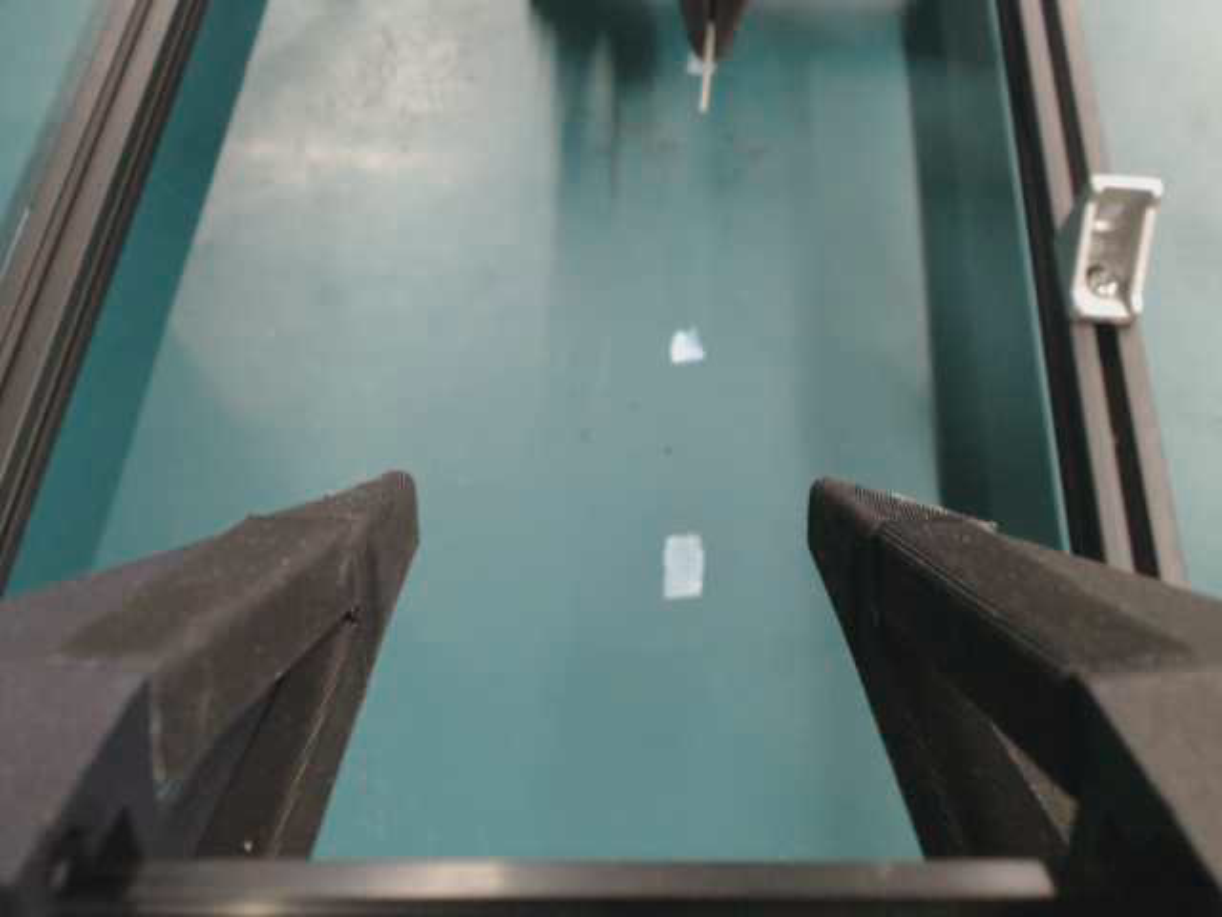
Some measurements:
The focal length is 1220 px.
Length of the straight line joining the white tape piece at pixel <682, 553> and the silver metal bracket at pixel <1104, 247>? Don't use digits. Six inches
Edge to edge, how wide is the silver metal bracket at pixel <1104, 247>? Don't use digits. One inch
